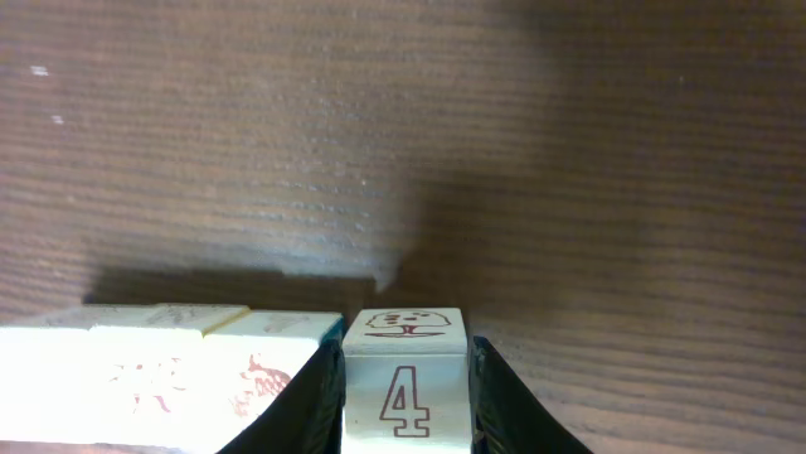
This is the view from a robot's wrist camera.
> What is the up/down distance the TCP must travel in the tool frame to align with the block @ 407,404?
Down: 0.1 centimetres
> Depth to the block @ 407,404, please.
8.8 centimetres
